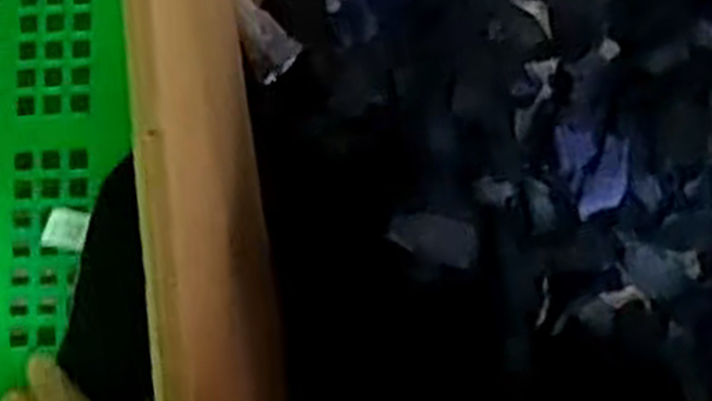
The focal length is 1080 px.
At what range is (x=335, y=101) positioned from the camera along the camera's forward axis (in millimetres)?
630

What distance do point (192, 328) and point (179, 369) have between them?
0.016 meters

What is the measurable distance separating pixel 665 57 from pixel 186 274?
385mm

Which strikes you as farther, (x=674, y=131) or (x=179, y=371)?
(x=674, y=131)

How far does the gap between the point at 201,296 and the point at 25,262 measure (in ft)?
0.983

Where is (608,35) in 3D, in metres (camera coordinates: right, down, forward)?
(0.160, -0.105, 0.675)

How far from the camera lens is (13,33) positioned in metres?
0.675

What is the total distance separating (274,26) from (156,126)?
0.272 meters

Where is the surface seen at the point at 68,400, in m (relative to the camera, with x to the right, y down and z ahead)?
(-0.149, 0.103, 0.565)

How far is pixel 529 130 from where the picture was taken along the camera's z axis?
637mm

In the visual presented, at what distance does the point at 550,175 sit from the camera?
0.629 metres

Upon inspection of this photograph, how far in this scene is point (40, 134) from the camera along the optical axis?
0.664m

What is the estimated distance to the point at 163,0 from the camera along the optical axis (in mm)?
402

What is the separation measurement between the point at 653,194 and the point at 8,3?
41.9 centimetres

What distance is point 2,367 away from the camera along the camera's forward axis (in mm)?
640

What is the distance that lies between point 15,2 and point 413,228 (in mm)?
293

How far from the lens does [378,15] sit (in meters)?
0.649

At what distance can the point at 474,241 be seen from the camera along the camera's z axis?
628 millimetres

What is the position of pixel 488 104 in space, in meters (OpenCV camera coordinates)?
(0.082, -0.060, 0.659)

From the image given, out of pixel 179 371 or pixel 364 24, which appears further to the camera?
pixel 364 24

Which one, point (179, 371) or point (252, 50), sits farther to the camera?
point (252, 50)
